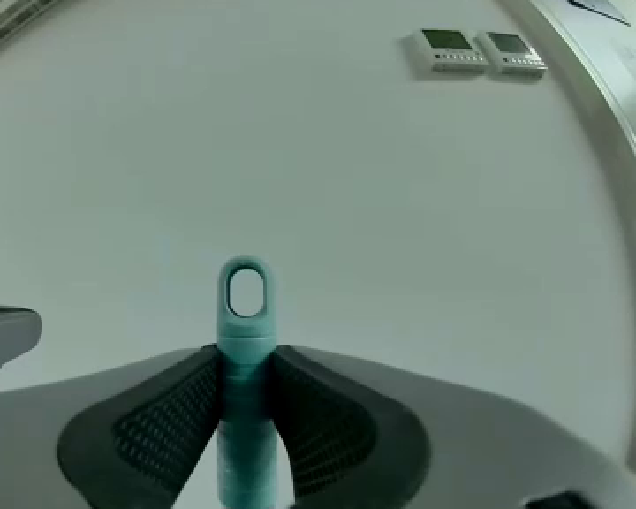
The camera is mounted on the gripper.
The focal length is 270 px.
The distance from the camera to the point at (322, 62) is 31 centimetres.
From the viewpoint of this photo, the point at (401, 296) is 24 centimetres away.
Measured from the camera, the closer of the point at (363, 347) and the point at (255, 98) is the point at (363, 347).
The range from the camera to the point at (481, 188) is 27 centimetres.
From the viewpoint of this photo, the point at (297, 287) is 24 centimetres away.
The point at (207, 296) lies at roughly 24 centimetres from the camera.
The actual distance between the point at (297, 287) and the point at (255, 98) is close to 24 centimetres.
